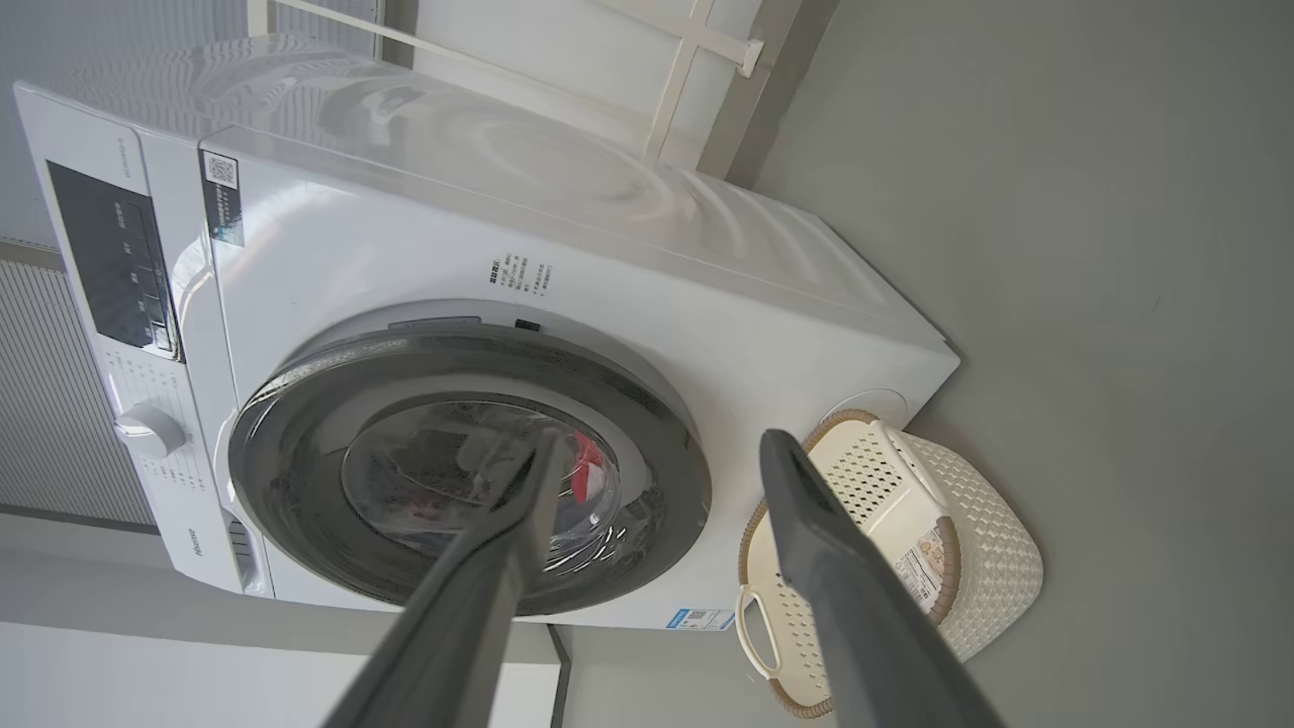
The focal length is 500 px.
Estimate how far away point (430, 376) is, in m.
0.400
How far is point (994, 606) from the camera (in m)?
0.392
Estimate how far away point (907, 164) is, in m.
0.688
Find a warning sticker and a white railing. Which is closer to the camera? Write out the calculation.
Warning sticker: at (519, 274), depth ≈ 40.2 cm
White railing: at (689, 28), depth ≈ 104.8 cm
Comparison: 40.2 < 104.8
Closer: warning sticker
